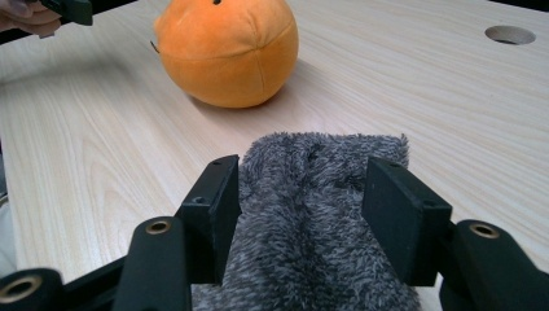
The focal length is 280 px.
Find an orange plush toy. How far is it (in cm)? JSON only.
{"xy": [227, 46], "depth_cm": 21.2}
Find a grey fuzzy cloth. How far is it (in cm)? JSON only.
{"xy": [307, 263], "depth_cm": 11.6}
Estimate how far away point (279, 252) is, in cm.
11.4
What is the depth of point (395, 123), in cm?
24.9
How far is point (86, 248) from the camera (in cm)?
19.6
